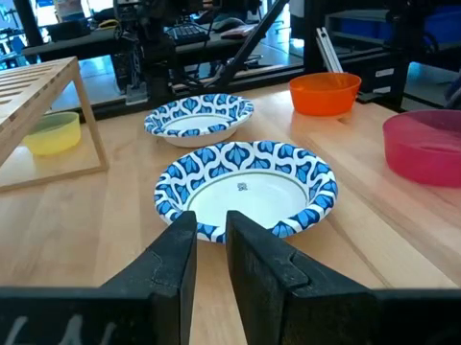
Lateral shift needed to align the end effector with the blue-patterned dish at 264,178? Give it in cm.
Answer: Right: 8.5 cm.
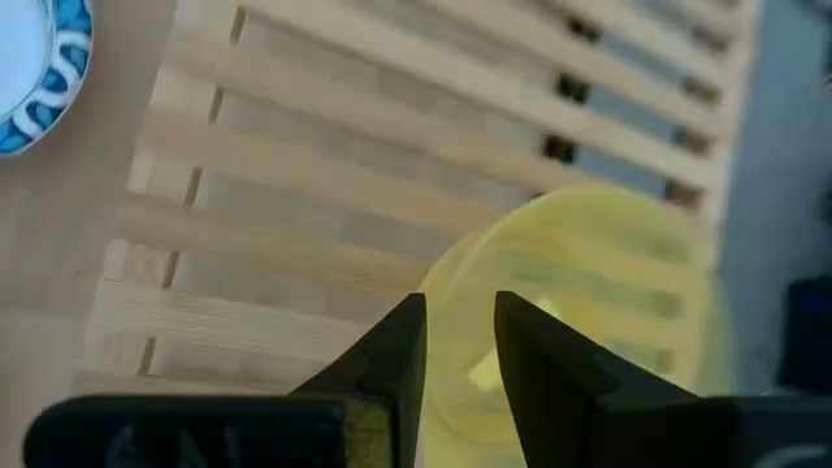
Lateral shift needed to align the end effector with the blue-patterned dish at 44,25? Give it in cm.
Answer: Left: 22.8 cm.
